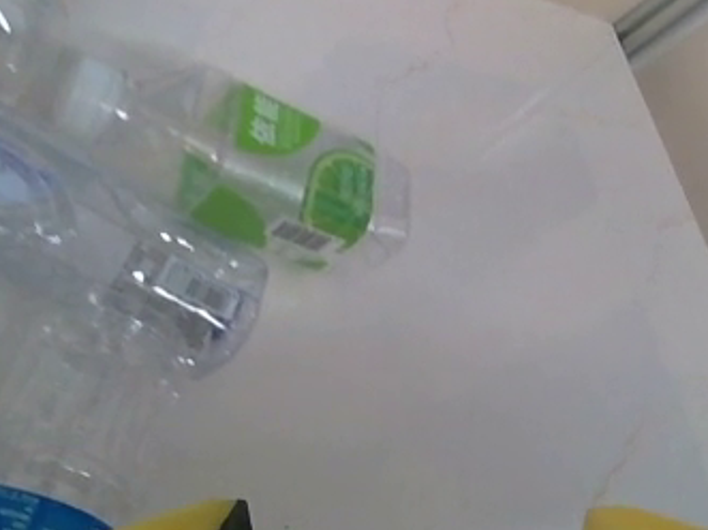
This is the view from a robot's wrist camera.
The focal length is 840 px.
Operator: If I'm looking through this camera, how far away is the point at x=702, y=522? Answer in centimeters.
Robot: approx. 51.8 centimetres
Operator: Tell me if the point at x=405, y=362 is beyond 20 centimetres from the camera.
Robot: yes
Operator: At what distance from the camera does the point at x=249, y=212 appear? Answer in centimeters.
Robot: approx. 36.5 centimetres
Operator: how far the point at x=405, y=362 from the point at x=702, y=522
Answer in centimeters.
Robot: approx. 23.9 centimetres
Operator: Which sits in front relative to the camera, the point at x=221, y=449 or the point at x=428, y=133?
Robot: the point at x=221, y=449
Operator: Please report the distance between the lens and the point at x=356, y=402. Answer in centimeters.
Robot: approx. 40.0 centimetres
